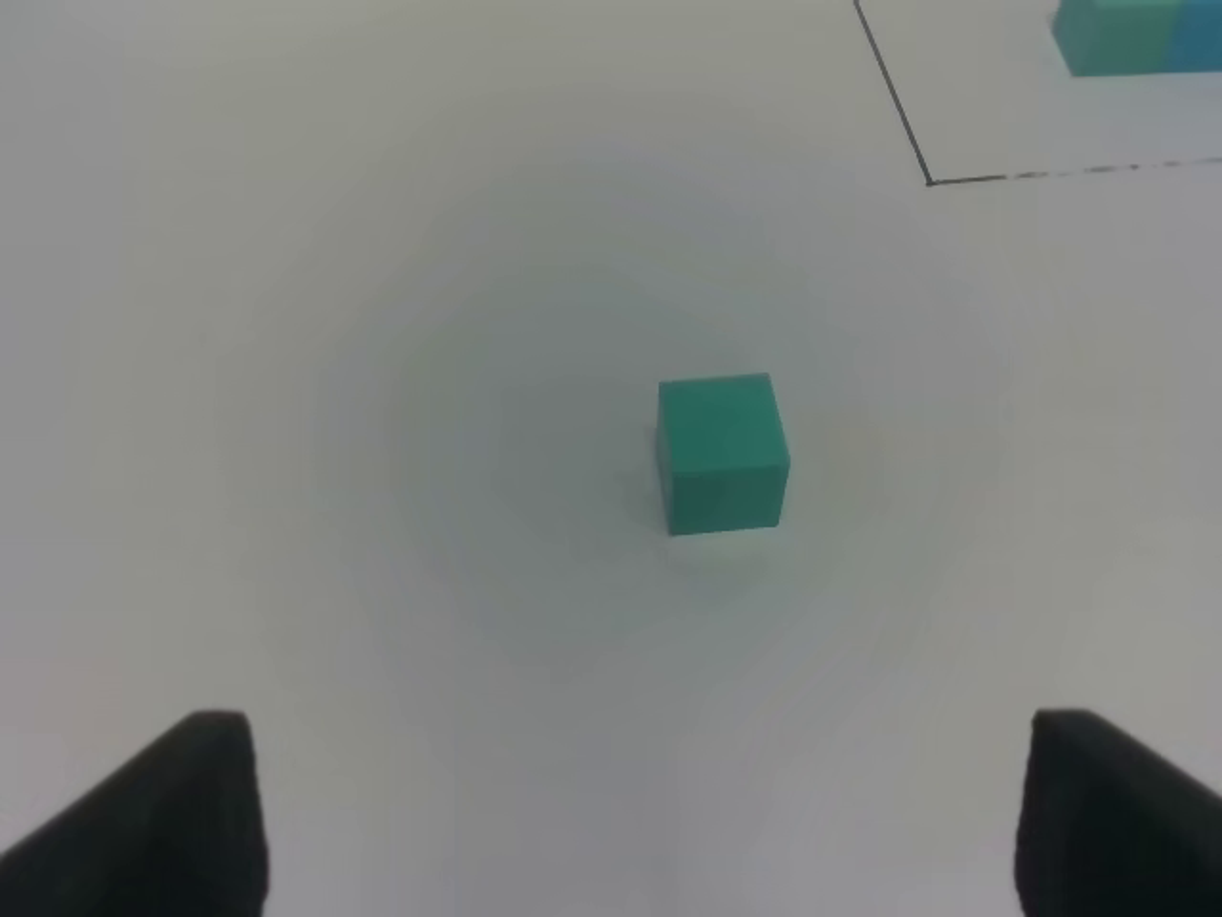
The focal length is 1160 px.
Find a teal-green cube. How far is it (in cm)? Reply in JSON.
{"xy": [722, 453], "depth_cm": 39.5}
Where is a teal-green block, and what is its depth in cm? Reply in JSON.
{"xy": [1104, 37], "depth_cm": 56.9}
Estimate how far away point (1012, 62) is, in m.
0.58
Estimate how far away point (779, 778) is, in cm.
37.2
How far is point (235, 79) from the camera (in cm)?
57.7
